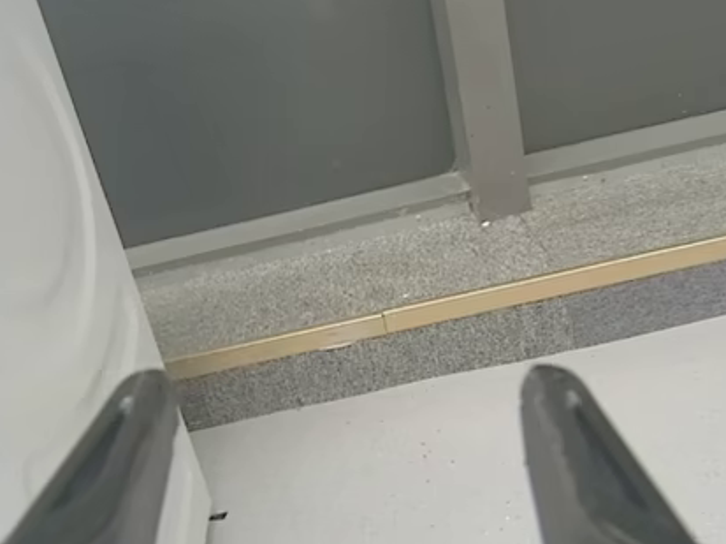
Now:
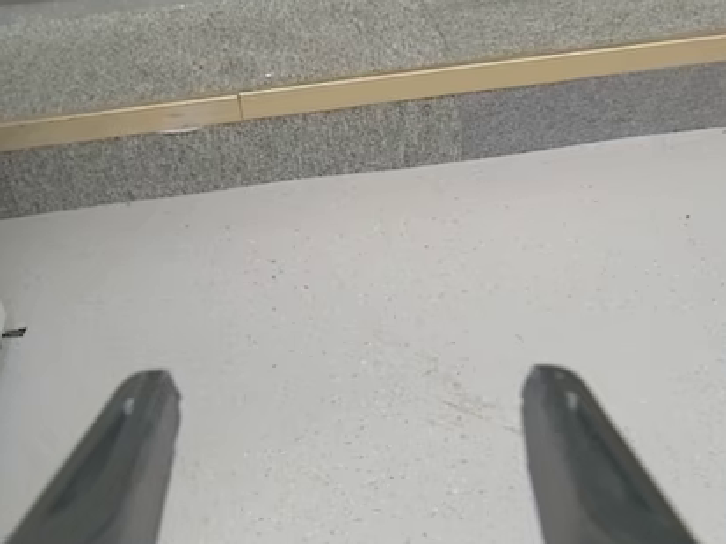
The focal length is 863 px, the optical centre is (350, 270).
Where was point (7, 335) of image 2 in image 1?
[214, 518]
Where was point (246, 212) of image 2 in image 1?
[397, 408]
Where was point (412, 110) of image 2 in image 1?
[527, 311]
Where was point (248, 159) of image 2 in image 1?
[395, 364]
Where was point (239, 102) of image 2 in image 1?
[384, 318]
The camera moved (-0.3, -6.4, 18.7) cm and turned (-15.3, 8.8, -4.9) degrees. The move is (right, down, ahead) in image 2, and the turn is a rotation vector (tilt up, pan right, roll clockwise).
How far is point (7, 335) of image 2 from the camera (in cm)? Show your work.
In image 1: (214, 518)
Lens distortion: small
Corrected for the turn = (214, 518) rotated by (15.3, -8.8, 4.9) degrees = (70, 268)
Parallax in y = 268 - 335 = -67 px
Pixels from centre = 268 - 270 = -2 px
Depth = (focal length · move down - pixels from centre · move ahead) / parallax = (863 · (-6.4) - (-2) · 18.7) / (-67) = (-5523.2 - (-37.4)) / (-67) = -5485.8 / (-67) = 81.9 cm
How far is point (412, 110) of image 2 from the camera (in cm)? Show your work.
In image 1: (527, 311)
Lens distortion: small
Corrected for the turn = (527, 311) rotated by (15.3, -8.8, 4.9) degrees = (400, 88)
Parallax in y = 88 - 110 = -22 px
Pixels from centre = 88 - 270 = -182 px
Depth = (focal length · move down - pixels from centre · move ahead) / parallax = (863 · (-6.4) - (-182) · 18.7) / (-22) = (-5523.2 - (-3403.4)) / (-22) = -2119.8 / (-22) = 96.4 cm
